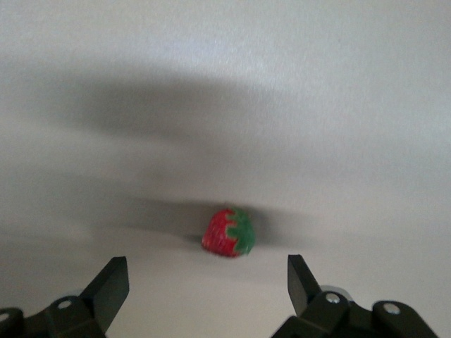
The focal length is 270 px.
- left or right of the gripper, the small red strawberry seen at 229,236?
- Right.
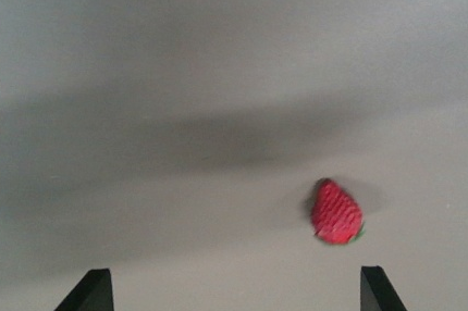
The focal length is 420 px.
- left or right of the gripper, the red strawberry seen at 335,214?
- Right.
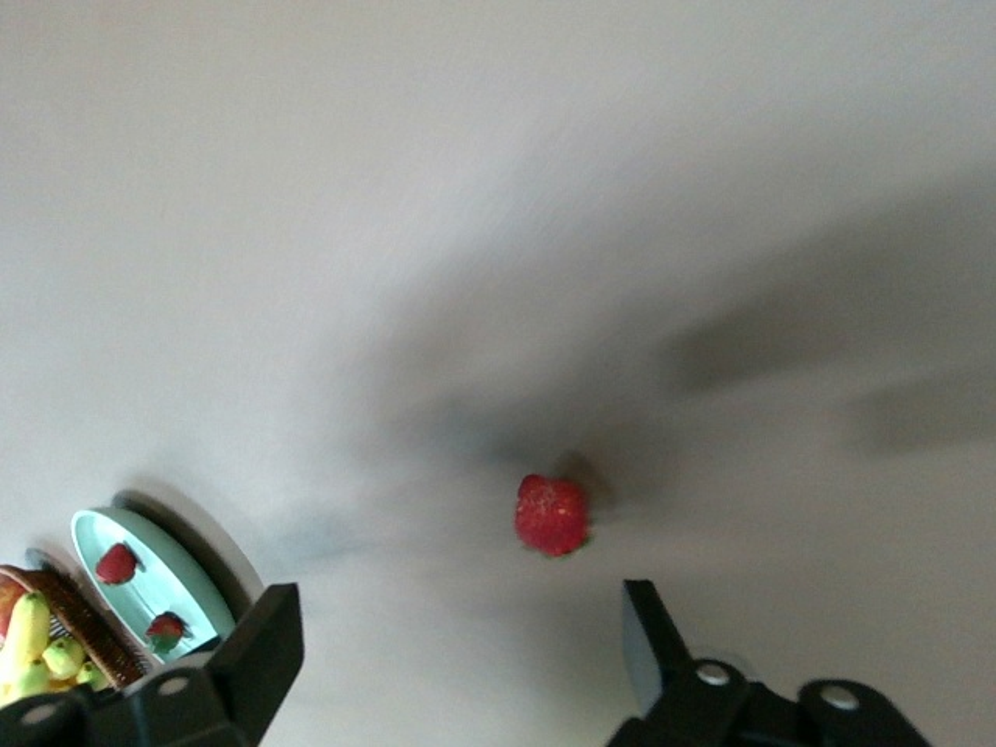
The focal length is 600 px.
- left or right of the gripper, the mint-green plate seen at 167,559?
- Left.
